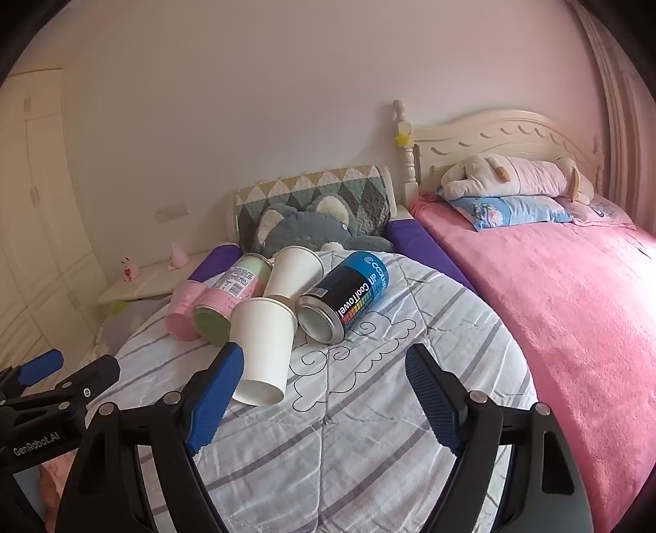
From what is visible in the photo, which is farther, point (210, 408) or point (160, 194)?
point (160, 194)

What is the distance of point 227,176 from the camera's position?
115.4 cm

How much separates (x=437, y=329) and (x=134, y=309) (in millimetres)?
1258

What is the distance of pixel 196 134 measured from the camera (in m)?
1.03

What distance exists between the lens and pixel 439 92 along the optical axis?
883 millimetres

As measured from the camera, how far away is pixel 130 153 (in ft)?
3.44

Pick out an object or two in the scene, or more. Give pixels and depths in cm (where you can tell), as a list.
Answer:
- pink bed (553,307)
- blue-and-black can (345,295): 25.6 cm

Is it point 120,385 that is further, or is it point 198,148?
point 198,148

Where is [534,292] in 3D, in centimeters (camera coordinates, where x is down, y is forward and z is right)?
(2.6, 45.7, 51.8)

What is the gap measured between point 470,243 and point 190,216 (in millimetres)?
1370

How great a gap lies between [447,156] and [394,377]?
1192 mm

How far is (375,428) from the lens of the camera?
0.17m

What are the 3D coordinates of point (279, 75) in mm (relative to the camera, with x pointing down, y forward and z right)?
(-975, 892, -205)

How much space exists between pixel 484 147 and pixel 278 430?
141.3 centimetres

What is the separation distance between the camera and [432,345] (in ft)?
0.78

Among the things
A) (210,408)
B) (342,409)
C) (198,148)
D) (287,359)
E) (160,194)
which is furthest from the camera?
(160,194)

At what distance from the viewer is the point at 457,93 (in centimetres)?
87.1

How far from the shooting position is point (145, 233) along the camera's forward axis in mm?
1310
